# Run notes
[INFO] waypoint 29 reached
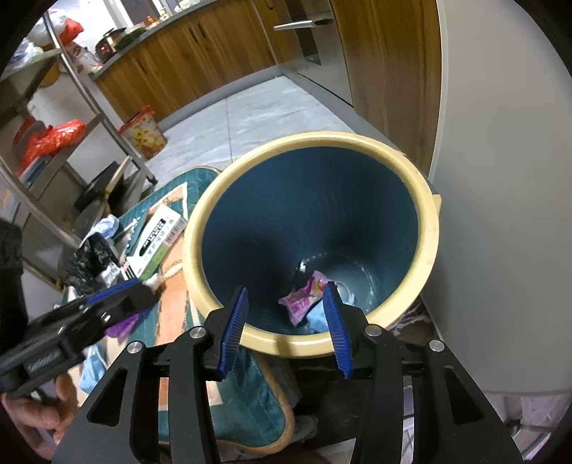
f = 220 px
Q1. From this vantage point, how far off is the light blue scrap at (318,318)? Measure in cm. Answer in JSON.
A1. {"result_cm": 35.7}

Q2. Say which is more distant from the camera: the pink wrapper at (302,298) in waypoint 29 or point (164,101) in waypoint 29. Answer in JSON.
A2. {"result": "point (164,101) in waypoint 29"}

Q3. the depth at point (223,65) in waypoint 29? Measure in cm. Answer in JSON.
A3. {"result_cm": 112.0}

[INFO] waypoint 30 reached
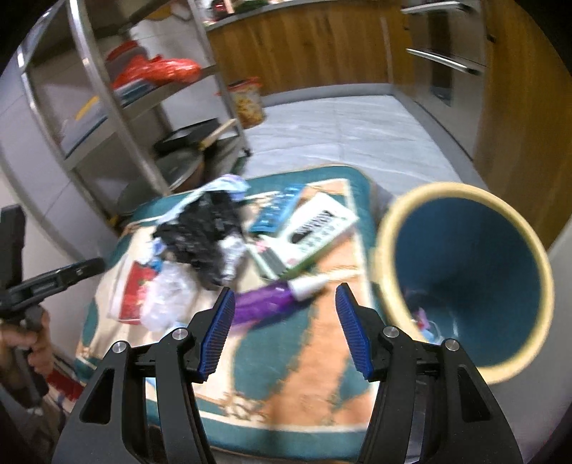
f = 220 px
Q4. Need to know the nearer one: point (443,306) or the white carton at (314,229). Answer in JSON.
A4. {"result": "white carton at (314,229)"}

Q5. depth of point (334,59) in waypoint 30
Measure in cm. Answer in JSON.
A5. {"result_cm": 108.5}

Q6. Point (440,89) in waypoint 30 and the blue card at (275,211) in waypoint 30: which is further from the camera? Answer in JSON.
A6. {"result": "point (440,89) in waypoint 30"}

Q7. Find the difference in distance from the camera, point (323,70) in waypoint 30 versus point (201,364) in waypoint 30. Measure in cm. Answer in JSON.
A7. {"result_cm": 111.0}

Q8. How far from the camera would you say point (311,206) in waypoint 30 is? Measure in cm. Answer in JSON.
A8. {"result_cm": 28.6}

